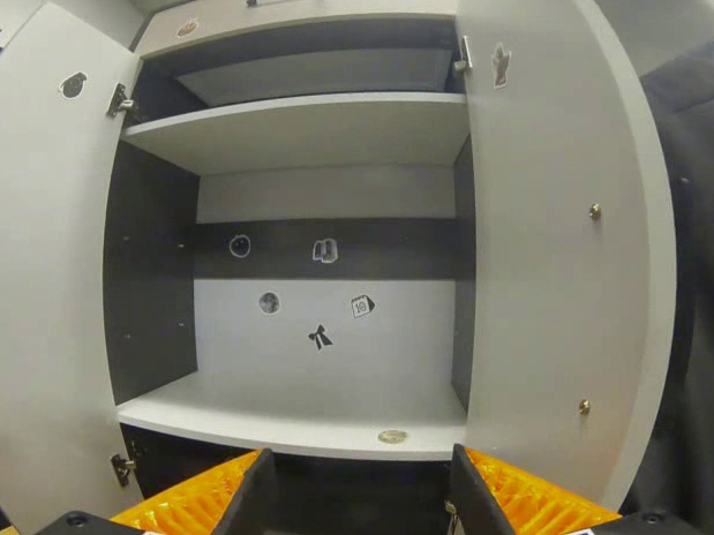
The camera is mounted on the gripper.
Of the spot at <64, 262> and the spot at <480, 506>, the one farther from the camera is the spot at <64, 262>.
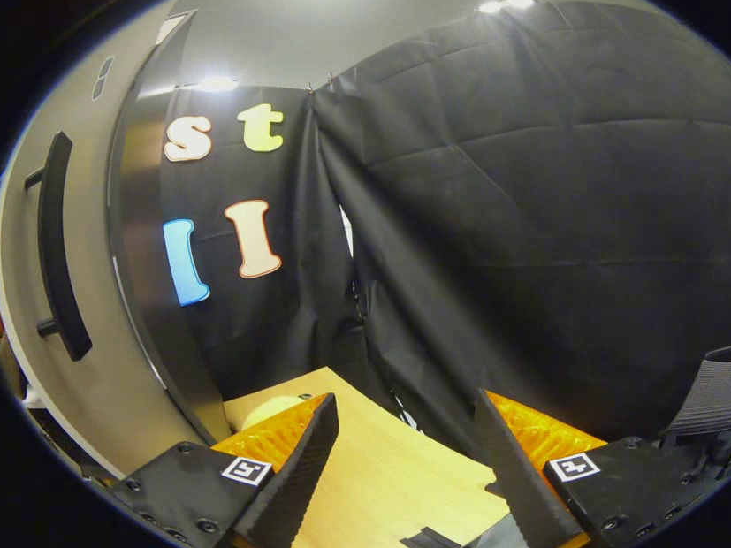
Of the spot at <381, 255> and the spot at <482, 162>, the one farther from the camera is the spot at <381, 255>.
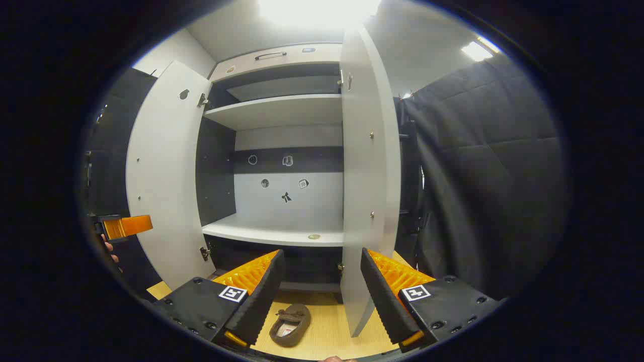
Of the spot at <394, 233> and the spot at <185, 181>, the one farther from the camera is the spot at <185, 181>.
